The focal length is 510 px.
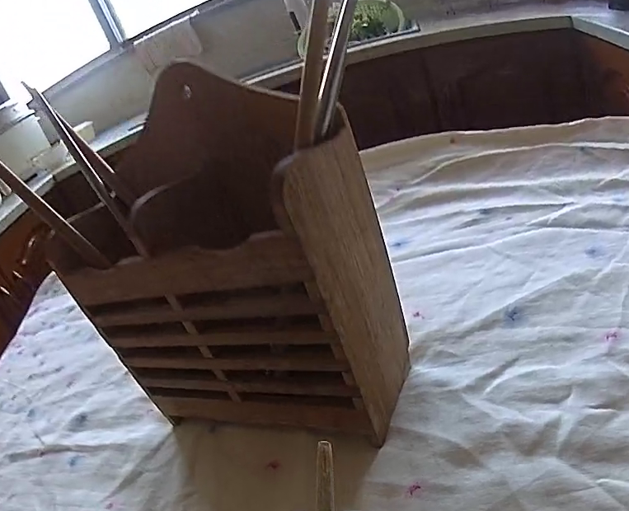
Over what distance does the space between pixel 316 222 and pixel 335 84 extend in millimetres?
58

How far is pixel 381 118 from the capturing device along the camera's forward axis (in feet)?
3.84

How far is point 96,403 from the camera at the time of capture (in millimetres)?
334

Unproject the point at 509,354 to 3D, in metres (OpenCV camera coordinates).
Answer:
(0.101, 0.047, 0.245)

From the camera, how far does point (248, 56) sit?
1.64m

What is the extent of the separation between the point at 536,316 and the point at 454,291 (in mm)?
57

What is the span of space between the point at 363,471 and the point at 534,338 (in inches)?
4.54

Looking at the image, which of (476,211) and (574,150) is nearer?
(476,211)

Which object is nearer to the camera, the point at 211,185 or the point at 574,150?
the point at 211,185

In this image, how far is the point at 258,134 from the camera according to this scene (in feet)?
0.74

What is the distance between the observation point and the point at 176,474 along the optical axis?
0.25 m

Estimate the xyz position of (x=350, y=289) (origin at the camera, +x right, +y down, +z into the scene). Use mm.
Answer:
(14, 14, 203)

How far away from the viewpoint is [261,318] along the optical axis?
20.7 centimetres

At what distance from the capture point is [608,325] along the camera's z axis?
0.775ft

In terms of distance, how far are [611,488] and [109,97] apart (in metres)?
1.99

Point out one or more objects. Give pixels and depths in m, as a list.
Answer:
- long brown wooden chopstick (325, 491): 0.123 m
- slatted wooden utensil holder (242, 335): 0.213 m

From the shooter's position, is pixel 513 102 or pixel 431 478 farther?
pixel 513 102

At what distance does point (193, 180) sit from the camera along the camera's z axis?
224 millimetres
